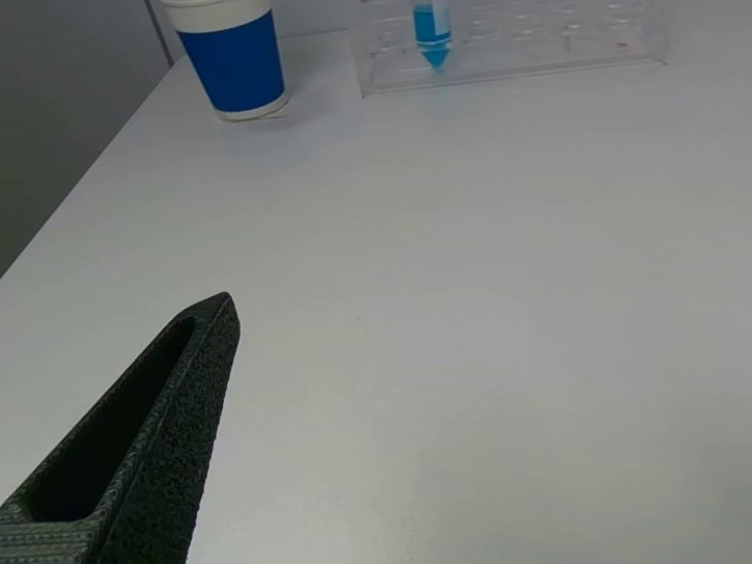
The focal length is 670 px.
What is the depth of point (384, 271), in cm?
35.1
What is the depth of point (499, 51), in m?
0.537
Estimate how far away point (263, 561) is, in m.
0.235
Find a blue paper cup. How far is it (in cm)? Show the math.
Pixel: (221, 21)
Opposite edges: (188, 56), (275, 34)
Span in the image = sqrt((275 - 188)^2 + (56 - 34)^2) = 90 px
Real span: about 6.4 cm
Distance = focal length * real span / span in the image = 670 * 6.4 / 90 = 47.6 cm
